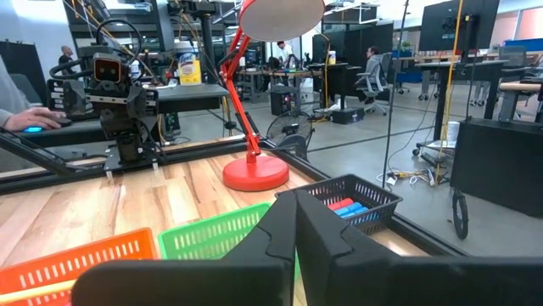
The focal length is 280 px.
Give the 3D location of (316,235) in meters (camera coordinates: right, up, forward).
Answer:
(0.013, -0.022, 0.074)

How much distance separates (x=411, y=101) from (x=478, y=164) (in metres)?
3.57

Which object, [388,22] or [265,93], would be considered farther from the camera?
[265,93]

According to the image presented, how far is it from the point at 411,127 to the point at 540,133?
2.11 metres

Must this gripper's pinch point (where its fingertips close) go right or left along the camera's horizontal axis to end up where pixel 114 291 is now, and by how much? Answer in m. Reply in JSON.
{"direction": "left", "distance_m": 0.031}

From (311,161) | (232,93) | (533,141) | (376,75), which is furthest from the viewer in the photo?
(376,75)

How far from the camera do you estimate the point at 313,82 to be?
497.5 cm

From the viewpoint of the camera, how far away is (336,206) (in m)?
0.45

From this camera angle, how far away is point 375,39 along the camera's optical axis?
437.0 centimetres

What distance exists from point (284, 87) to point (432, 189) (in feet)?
9.79

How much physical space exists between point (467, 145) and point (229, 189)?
2.11 metres

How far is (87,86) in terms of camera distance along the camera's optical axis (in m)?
0.51

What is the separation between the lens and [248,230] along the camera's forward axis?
15.98 inches

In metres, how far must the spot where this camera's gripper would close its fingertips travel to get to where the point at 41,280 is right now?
0.34

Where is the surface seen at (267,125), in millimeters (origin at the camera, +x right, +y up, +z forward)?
(-35, 419, 3954)

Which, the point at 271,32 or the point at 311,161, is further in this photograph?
the point at 311,161

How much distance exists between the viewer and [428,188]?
2.23m

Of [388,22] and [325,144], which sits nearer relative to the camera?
[325,144]

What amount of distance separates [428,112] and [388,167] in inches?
90.92

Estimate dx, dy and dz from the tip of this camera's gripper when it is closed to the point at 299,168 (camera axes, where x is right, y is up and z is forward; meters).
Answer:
(0.060, -0.015, 0.550)

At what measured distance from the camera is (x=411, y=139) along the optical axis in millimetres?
3362

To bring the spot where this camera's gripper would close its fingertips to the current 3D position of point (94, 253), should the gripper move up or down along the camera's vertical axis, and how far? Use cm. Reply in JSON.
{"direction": "down", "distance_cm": 9.7}

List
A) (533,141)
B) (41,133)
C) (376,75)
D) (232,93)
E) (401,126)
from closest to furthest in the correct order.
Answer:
1. (232,93)
2. (41,133)
3. (533,141)
4. (401,126)
5. (376,75)

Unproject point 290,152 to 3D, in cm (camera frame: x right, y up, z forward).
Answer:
(5.5, 0.6, 74.2)

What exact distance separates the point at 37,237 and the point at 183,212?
0.23m

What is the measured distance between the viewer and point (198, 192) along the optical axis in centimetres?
57.5

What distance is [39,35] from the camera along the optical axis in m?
3.73
